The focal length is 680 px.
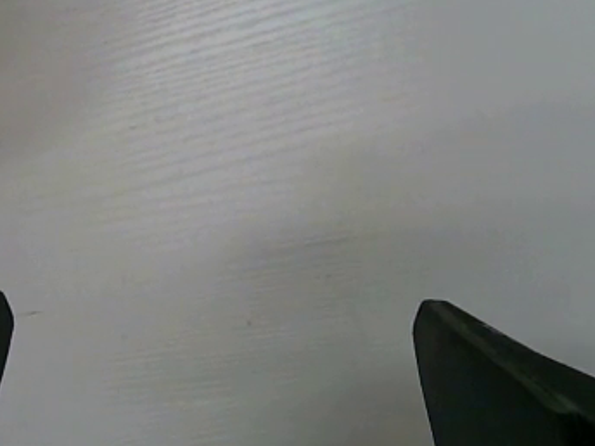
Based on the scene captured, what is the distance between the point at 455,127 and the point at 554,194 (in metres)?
0.05

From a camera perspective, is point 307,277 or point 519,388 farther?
point 307,277

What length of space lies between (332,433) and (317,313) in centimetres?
5.5

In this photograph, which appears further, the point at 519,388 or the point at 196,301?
the point at 196,301

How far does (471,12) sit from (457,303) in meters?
0.12

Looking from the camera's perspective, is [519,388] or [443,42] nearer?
[519,388]

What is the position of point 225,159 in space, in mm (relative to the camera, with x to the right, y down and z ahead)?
(-32, -28, 299)

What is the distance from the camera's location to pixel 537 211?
29.3 centimetres

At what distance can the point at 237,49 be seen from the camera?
0.30 metres

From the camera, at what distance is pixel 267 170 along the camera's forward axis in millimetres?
298

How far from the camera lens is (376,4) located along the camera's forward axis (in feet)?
0.96

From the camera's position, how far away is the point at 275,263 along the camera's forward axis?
0.985 feet

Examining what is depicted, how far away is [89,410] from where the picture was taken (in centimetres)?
31.0

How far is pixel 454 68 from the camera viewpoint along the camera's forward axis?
292 millimetres

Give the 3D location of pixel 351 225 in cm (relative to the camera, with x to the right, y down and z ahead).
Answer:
(2.3, 0.1, 29.7)

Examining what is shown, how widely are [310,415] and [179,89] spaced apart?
157mm

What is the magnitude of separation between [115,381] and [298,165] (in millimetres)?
131

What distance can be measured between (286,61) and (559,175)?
12.4 centimetres

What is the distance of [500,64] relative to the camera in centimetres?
29.0

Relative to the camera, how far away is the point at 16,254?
0.31 meters

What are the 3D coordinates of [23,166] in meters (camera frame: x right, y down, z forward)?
(-0.127, -0.026, 0.305)
